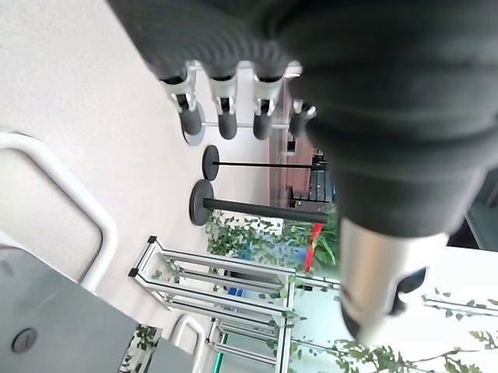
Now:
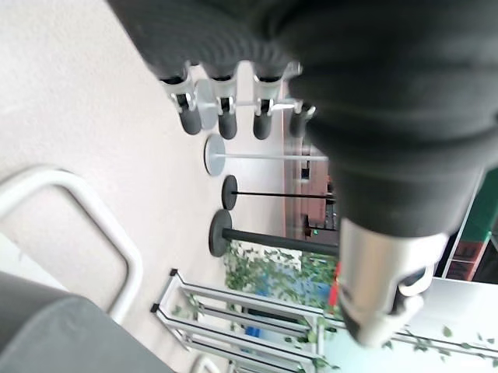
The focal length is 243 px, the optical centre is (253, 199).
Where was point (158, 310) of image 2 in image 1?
[137, 274]
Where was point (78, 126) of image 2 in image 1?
[33, 85]
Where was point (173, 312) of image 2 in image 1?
[153, 276]
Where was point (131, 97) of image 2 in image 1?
[92, 54]
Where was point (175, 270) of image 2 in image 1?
[154, 238]
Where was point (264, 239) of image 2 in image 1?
[246, 208]
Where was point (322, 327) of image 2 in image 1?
[293, 284]
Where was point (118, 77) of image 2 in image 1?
[76, 31]
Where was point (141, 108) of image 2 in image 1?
[104, 67]
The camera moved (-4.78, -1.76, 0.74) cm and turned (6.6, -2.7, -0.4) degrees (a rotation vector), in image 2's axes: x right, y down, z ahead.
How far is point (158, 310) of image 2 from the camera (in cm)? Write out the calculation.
In image 1: (137, 274)
Lens distortion: small
With the camera's turn undone = (137, 274) rotated by (-6.6, 2.7, 0.4) degrees = (146, 303)
Shift in x = 146 - 158 = -12 px
Pixels from centre = 146 - 253 = -107 px
Depth = (focal length · move right - pixels from centre · move ahead) / shift = (243 · (-4.78) - (-107) · 0.74) / (-12) = (-1161.54 - (-79.18)) / (-12) = -1082.36 / (-12) = 90.2 cm
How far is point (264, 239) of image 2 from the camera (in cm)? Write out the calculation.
In image 1: (246, 208)
Lens distortion: small
With the camera's turn undone = (246, 208) rotated by (-6.6, 2.7, 0.4) degrees = (257, 236)
Shift in x = 257 - 264 = -7 px, too small to triangulate
Estimated depth ≈ 136.0 cm
